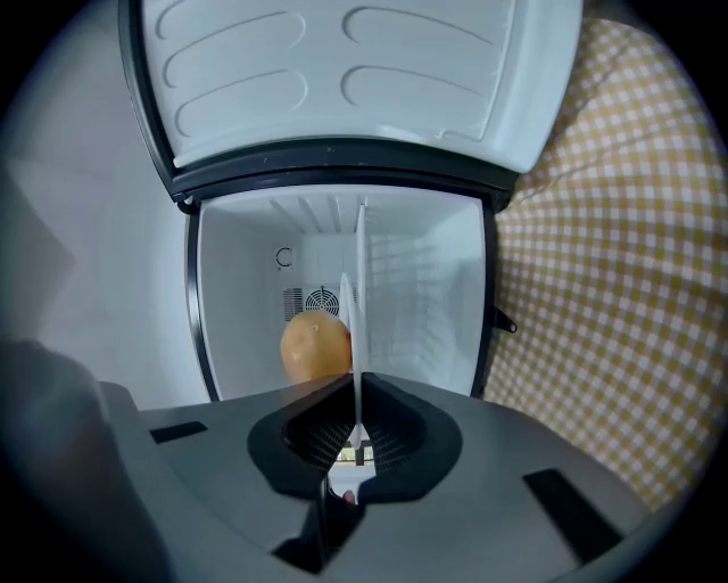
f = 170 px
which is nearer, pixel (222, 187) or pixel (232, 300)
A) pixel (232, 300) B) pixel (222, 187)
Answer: B
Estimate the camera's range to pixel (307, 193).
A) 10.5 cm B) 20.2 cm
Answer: B
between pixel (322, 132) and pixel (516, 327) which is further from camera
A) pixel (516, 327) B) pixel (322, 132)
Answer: A
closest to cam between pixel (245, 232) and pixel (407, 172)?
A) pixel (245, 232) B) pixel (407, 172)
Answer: B
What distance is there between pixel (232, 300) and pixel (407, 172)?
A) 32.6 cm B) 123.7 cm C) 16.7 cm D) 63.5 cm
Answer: A
